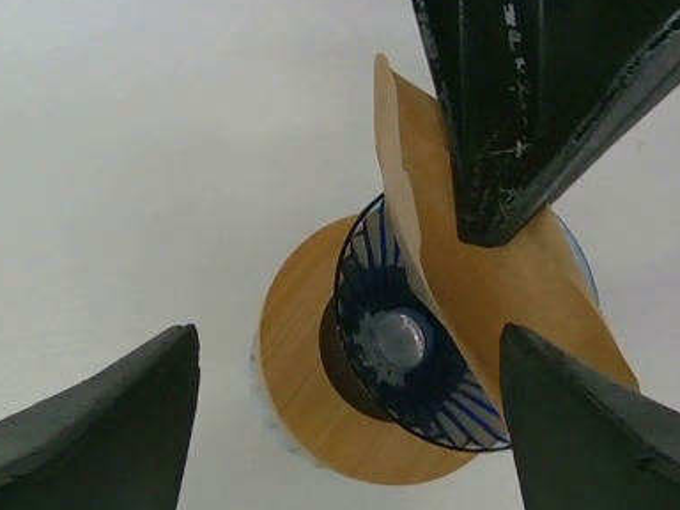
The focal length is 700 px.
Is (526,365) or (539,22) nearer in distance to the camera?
(526,365)

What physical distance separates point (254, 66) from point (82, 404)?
366mm

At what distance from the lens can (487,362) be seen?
17.3 cm

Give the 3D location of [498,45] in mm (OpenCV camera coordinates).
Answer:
(35, -47, 154)

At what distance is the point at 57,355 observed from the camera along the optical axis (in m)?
0.36

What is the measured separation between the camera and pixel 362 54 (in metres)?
0.46

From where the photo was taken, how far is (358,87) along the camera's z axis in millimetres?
450

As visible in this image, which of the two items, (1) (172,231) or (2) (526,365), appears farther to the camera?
(1) (172,231)

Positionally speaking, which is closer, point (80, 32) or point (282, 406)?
point (282, 406)

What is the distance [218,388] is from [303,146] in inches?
6.11

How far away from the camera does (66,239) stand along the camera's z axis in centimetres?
37.9

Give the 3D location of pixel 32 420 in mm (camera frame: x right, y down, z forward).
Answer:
(-41, 22, 93)

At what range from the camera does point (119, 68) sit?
0.41 meters

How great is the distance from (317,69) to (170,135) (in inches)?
4.12

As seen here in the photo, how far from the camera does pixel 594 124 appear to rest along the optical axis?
145 millimetres

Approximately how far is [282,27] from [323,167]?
99mm

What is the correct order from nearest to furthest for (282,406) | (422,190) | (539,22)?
(539,22) → (422,190) → (282,406)

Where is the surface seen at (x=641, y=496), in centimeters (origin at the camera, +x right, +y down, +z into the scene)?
(3.3, 2.6, 7.4)

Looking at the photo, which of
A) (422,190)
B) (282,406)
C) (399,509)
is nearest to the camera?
(422,190)

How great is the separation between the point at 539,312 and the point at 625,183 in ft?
1.15

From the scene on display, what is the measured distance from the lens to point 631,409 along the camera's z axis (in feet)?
0.31

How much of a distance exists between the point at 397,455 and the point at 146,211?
7.96 inches

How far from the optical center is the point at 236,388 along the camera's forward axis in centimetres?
37.8
